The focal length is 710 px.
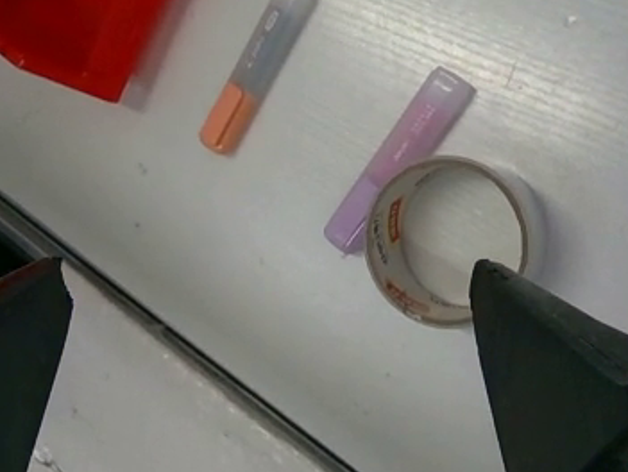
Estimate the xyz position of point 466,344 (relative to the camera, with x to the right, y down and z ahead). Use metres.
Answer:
(0.082, 0.058, 0.386)

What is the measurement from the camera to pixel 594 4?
34.5 centimetres

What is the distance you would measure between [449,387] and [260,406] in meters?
0.129

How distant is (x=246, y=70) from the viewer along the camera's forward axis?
1.403ft

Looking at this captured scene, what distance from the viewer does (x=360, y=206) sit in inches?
15.67

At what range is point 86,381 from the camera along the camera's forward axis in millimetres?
514

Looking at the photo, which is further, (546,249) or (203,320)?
(203,320)

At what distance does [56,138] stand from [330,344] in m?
0.265

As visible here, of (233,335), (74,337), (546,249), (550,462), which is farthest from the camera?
(74,337)

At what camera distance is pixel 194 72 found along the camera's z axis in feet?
1.508

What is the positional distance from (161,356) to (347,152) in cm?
19.1

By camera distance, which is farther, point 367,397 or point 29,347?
point 367,397

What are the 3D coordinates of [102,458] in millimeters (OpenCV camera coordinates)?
(-152, 160, 512)

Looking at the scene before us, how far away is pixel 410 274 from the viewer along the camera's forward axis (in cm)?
39.2

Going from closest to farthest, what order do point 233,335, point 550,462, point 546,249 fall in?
point 550,462 → point 546,249 → point 233,335

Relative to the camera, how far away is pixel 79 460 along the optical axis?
1.719 feet

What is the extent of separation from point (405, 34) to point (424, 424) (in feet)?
0.716

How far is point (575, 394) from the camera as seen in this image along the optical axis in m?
0.096

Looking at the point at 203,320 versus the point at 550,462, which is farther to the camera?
the point at 203,320

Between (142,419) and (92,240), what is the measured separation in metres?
0.132

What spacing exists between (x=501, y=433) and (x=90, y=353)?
42.8 cm

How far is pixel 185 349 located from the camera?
0.479 metres

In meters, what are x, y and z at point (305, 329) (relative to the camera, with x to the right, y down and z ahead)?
(-0.006, 0.056, 0.432)
